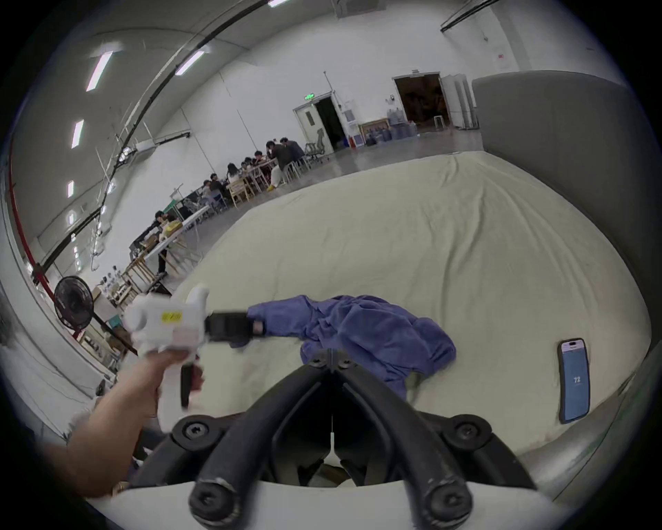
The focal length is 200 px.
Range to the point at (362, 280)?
about 47.5 cm
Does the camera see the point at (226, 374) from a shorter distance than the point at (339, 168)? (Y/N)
Y
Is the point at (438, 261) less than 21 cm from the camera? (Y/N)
N
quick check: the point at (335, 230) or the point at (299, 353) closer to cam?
the point at (299, 353)
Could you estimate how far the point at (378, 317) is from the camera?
about 29.8 cm
